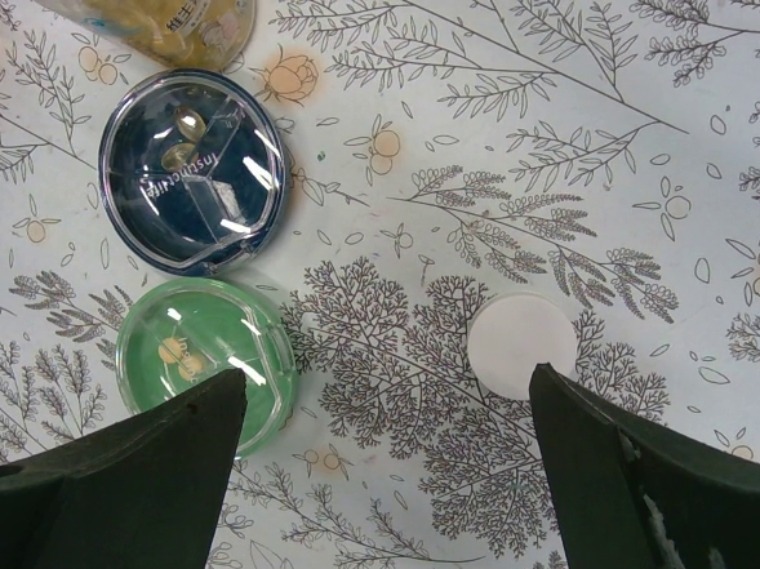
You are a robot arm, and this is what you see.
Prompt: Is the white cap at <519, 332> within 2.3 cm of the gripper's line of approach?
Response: No.

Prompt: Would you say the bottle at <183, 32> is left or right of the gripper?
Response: The answer is left.

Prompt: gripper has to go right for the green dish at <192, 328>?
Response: No.

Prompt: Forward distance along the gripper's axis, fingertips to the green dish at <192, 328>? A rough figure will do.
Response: Looks like 2 in.

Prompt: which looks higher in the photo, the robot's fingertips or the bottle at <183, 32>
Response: The bottle at <183, 32> is higher in the photo.

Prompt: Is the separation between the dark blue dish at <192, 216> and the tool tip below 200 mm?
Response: Yes.

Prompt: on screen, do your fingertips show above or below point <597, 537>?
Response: In the photo, the fingertips are above point <597, 537>.

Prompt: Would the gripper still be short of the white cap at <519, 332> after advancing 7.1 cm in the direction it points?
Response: No.

